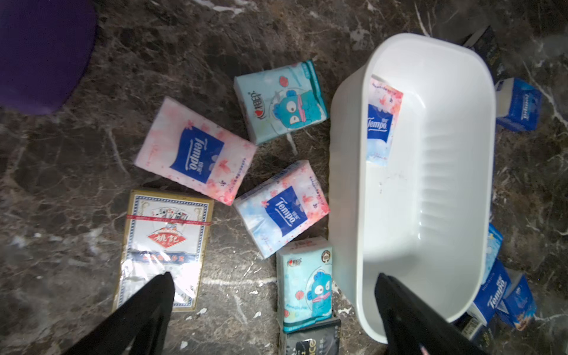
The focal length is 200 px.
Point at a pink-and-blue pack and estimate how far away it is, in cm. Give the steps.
Position in the image: (285, 205)
Endpoints: (248, 230), (320, 186)
Size in pixels = √((320 − 248)² + (230 − 186)²) = 84 px
Actual size ≈ 7.3 cm
Distance from the camera = focal length × actual size ÷ size in pixels = 200 × 7.3 ÷ 84 = 17.4 cm
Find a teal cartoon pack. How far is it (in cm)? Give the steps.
Position in the image: (281, 101)
Endpoints: (242, 112), (320, 89)
Size in pixels = √((320 − 242)² + (112 − 89)²) = 81 px
Actual size ≈ 7.2 cm
Distance from the camera = focal length × actual size ÷ size in pixels = 200 × 7.2 ÷ 81 = 17.8 cm
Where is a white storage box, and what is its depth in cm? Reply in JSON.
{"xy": [409, 215], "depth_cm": 25.5}
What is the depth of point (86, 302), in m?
0.156
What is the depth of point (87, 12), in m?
0.141
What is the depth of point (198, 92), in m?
0.172
